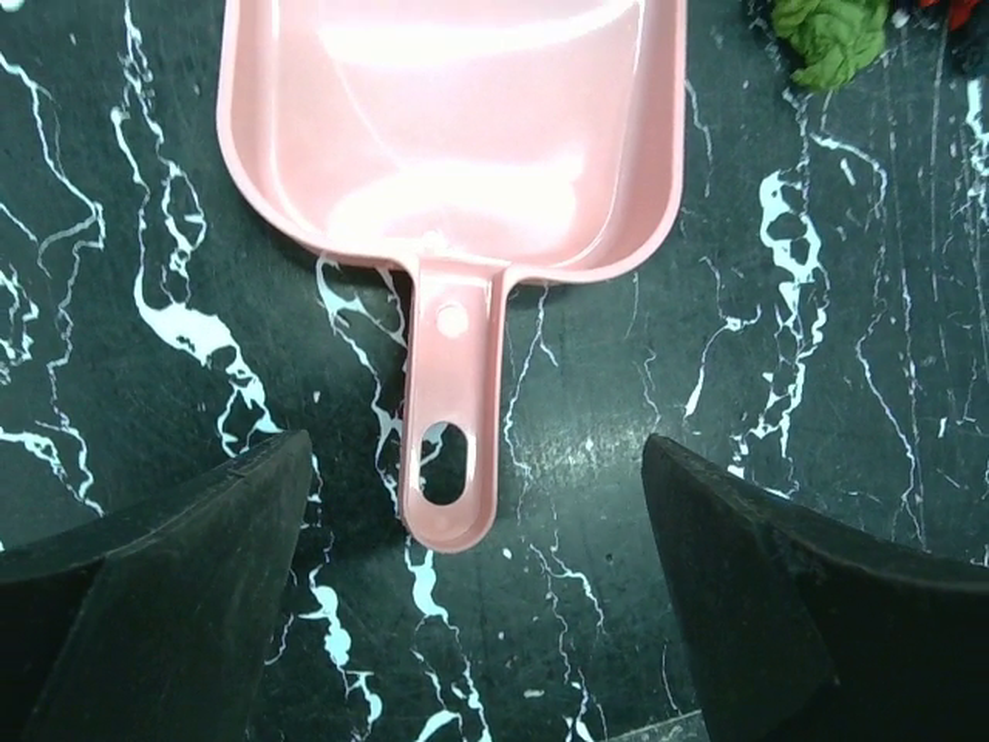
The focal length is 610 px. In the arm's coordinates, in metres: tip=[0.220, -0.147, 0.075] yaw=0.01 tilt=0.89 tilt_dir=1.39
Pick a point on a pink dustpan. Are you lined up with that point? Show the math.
Pink dustpan: pixel (472, 146)
Going straight down, the gripper lands at: (456, 438)
Error right in the picture ≈ 0.010 m
Error up in the picture ≈ 0.095 m
Picture right, in the arm's axes = (cos(yaw), sin(yaw)) = (cos(0.01), sin(0.01)) = (1.000, 0.010)
Picture up, in the arm's axes = (-sin(yaw), cos(yaw)) = (-0.010, 1.000)
Move = error right × picture right + error up × picture up = 0.010 × (1.000, 0.010) + 0.095 × (-0.010, 1.000) = (0.009, 0.095) m
Goal = tip + move = (0.220, -0.147) + (0.009, 0.095) = (0.229, -0.052) m
Length of the move = √(0.009² + 0.095²) = 0.095 m
Lined up (within 0.02 m)? 0.095 ≥ 0.02, so no
